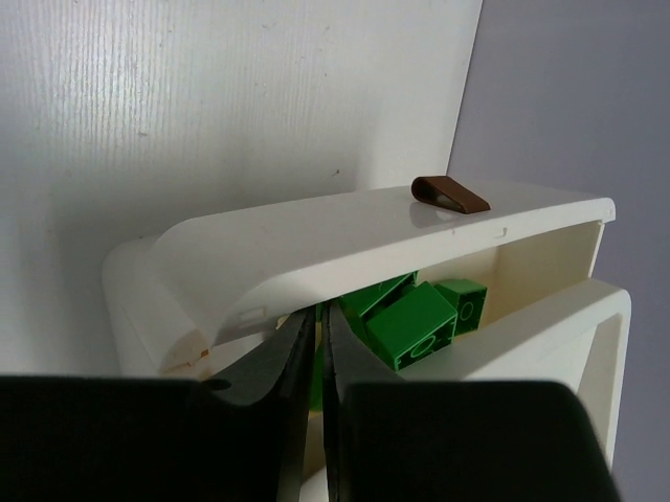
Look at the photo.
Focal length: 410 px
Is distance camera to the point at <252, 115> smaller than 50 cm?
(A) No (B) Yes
B
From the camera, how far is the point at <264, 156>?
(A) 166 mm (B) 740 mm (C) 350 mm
C
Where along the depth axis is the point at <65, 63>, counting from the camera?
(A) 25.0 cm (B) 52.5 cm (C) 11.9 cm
A
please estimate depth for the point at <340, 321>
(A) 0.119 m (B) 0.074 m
A
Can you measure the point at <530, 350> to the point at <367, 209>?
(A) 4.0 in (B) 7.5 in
A
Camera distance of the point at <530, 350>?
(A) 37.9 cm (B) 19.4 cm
B
